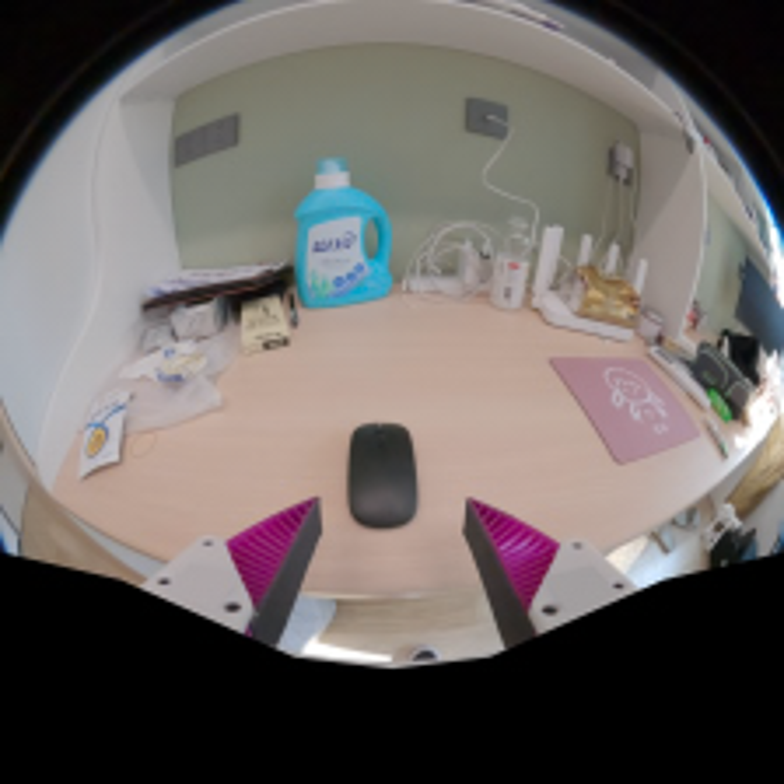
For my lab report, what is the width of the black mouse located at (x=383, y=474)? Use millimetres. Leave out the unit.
52
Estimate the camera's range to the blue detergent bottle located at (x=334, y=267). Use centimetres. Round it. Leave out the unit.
49
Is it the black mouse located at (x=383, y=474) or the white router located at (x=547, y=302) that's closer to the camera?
black mouse
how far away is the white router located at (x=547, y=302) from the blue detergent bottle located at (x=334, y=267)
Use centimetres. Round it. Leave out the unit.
40
